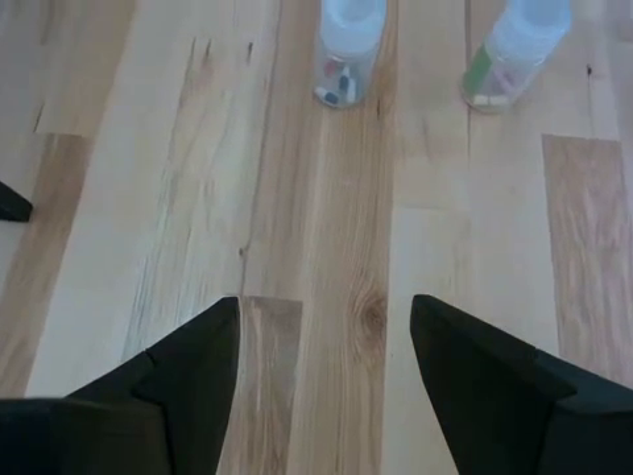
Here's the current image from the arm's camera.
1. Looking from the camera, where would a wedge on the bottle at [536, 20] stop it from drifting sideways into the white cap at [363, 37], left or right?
left
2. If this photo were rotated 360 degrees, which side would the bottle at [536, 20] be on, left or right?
right
